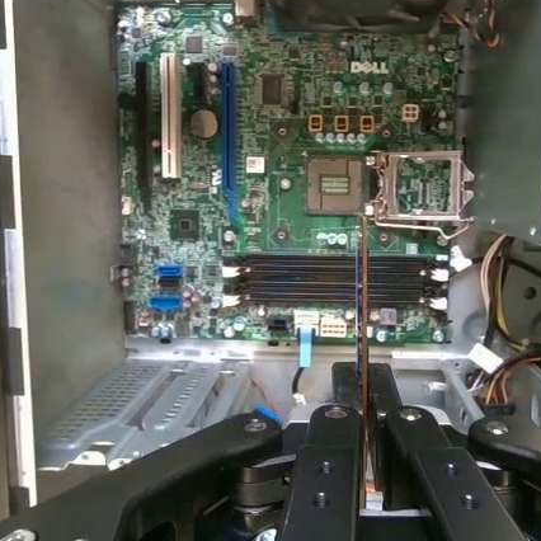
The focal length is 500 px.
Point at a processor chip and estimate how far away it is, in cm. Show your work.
Location: (334, 179)
Edges: (307, 186), (363, 186)
Size in pixels = 363 - 307 = 56 px
Physical size ≈ 4.0 cm
Depth = focal length * physical size / size in pixels = 500 * 4.0 / 56 = 35.7 cm
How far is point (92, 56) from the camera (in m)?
0.33
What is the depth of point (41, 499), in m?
0.24
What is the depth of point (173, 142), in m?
0.35
